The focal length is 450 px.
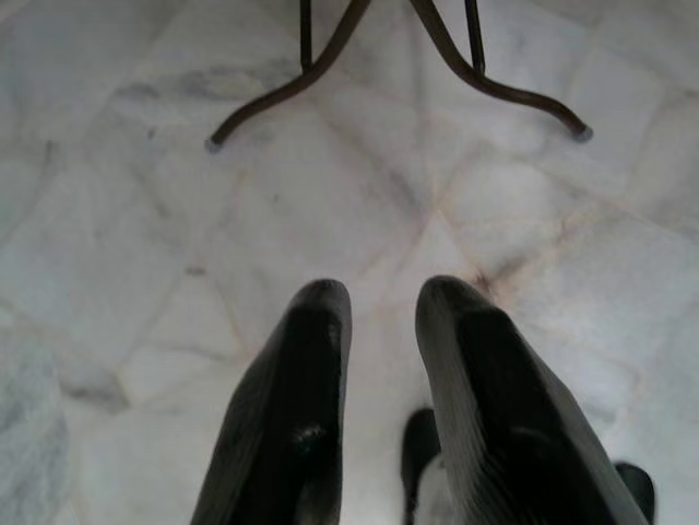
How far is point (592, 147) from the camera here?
0.754 m

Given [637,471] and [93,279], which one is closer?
[637,471]

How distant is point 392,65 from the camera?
0.838 m

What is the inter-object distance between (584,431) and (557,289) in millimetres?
685

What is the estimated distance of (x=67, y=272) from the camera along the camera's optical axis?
80.3 cm

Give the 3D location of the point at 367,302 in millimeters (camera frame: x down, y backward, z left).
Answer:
(63, -712, -25)

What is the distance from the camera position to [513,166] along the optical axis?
75.1 cm

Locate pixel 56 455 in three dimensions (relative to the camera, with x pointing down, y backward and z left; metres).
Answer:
(0.304, -0.700, 0.468)

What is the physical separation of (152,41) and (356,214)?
0.553 metres

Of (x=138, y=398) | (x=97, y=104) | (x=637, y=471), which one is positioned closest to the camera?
(x=637, y=471)

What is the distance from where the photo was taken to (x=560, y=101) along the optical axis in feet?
2.600

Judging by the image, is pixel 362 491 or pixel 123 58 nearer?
pixel 362 491

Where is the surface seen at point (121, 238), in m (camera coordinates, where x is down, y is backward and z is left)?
(-0.044, -0.805, 0.419)

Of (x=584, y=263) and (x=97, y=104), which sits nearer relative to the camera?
(x=584, y=263)

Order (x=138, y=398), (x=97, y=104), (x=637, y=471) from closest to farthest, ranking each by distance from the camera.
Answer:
1. (x=637, y=471)
2. (x=138, y=398)
3. (x=97, y=104)

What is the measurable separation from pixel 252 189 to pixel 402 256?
296 mm

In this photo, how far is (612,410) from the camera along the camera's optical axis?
63.6 cm

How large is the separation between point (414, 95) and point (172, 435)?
712 millimetres

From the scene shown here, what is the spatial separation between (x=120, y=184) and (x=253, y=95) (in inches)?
11.81

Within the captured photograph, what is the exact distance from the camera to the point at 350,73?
0.841 meters

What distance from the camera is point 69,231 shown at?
32.25 inches

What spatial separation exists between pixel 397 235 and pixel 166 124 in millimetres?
491

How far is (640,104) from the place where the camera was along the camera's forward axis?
789mm
